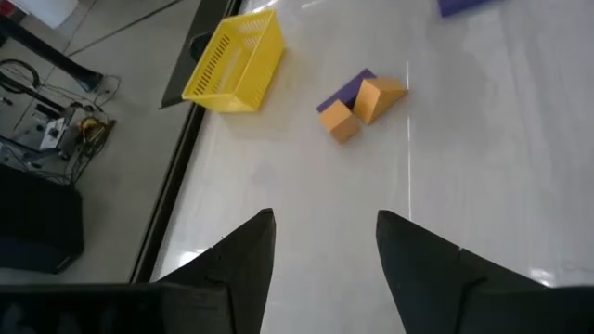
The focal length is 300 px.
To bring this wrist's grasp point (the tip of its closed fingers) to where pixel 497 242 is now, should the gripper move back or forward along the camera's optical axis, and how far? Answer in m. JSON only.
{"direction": "forward", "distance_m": 0.117}

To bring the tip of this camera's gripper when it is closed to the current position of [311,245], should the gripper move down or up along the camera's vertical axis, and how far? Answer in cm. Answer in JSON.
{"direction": "down", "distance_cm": 5.6}

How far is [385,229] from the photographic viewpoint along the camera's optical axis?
0.096m

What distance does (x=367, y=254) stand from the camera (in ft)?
0.883

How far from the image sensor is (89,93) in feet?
10.266

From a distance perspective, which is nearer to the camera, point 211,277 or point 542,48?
point 211,277

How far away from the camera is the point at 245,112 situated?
0.439m

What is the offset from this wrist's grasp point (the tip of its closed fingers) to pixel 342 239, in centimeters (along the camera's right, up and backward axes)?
(3.1, -4.8, -17.6)

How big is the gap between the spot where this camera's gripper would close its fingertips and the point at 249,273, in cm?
4.4

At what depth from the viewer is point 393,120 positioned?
1.037 feet

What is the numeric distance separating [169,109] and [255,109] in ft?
6.873

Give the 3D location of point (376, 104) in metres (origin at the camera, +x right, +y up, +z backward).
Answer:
(0.079, 0.067, -0.310)

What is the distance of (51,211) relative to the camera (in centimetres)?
202.4

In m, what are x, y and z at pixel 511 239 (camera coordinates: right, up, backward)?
(0.159, -0.053, -0.223)

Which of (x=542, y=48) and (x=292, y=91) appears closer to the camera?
(x=542, y=48)

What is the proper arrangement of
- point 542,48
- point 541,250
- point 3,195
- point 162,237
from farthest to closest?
point 3,195
point 162,237
point 542,48
point 541,250

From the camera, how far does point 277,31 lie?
17.06 inches

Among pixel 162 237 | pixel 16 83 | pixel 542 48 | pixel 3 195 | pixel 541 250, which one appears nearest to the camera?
pixel 541 250

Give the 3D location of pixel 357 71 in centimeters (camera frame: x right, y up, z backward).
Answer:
(7.1, 12.0, -36.8)

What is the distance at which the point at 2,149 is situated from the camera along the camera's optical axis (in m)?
2.701

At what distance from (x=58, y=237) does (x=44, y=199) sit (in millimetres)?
338

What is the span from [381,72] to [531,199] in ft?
0.655

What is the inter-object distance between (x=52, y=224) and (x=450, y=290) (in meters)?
2.529

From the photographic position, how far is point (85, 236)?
6.793 ft

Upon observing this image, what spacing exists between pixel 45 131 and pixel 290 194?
11.646ft

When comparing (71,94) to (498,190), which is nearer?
(498,190)

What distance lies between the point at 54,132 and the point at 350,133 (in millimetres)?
3401
